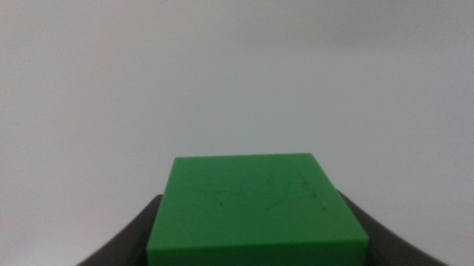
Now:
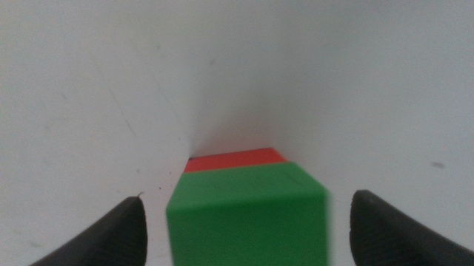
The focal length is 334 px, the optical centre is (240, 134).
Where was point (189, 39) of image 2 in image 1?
out of view
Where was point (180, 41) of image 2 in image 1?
out of view
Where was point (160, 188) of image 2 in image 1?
out of view
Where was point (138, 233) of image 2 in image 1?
on the gripper
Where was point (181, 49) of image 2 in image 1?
out of view
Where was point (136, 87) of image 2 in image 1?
out of view
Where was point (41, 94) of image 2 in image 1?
out of view
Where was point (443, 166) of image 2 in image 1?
out of view
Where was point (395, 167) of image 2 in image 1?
out of view
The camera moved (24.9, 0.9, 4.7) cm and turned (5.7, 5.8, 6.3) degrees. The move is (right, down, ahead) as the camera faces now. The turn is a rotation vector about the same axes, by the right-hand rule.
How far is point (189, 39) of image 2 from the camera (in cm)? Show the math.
In image 1: out of view, so can't triangulate
Estimated depth ≈ 18.8 cm
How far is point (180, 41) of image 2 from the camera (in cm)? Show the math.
In image 1: out of view, so can't triangulate
Estimated depth ≈ 18.8 cm
